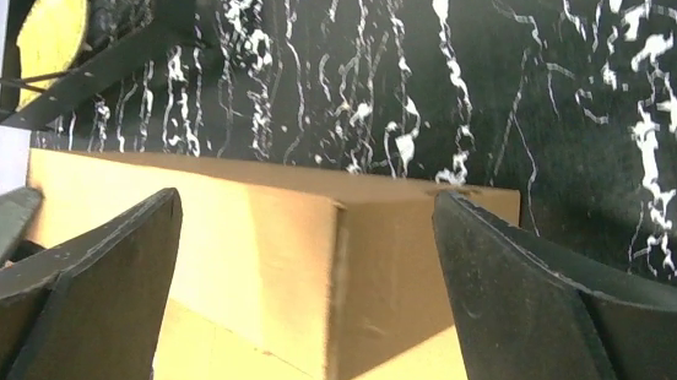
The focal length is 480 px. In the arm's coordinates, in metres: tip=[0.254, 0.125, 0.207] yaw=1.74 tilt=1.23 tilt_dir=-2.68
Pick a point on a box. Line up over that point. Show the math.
Box: at (313, 262)
Spot straight below the gripper: (325, 201)
Error right in the picture ≈ -0.006 m
Error up in the picture ≈ -0.019 m
Picture right, in the arm's axes = (cos(yaw), sin(yaw)) = (cos(1.74), sin(1.74)) = (-0.168, 0.986)
Picture up, in the arm's axes = (-sin(yaw), cos(yaw)) = (-0.986, -0.168)
Move = error right × picture right + error up × picture up = -0.006 × (-0.168, 0.986) + (-0.019) × (-0.986, -0.168) = (0.020, -0.003) m
Target = tip + move = (0.254, 0.125) + (0.020, -0.003) = (0.274, 0.122) m
Length of the move = √(0.020² + (-0.003)²) = 0.02022 m
Lined up to begin with (within 0.02 m)? 0.02022 ≥ 0.02, so no
